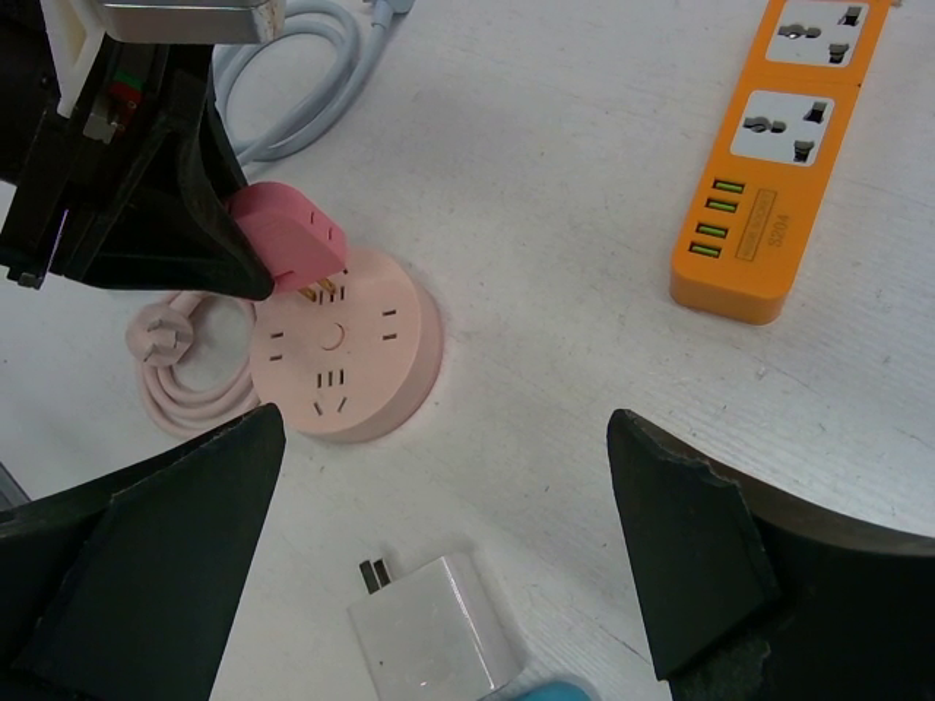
i wonder if the pink plug adapter at pixel <294, 237> is wider than 2 cm
Return JSON. Answer: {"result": true}
Give me the range from the camera to the orange power strip. (in centimetres) Return JSON. Answer: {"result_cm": 23.6}
Estimate depth: the pink plug adapter at pixel <294, 237>. (in centimetres) Return JSON. Answer: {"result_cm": 24.4}
Estimate the physical length of the pink plug adapter at pixel <294, 237> from the picture. (in centimetres) Return JSON. Answer: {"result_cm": 5.2}
Kindly provide the distance between the pink plug adapter at pixel <294, 237> and the orange power strip at pixel <738, 251>. (in centimetres) Return JSON. Answer: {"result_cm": 18.7}
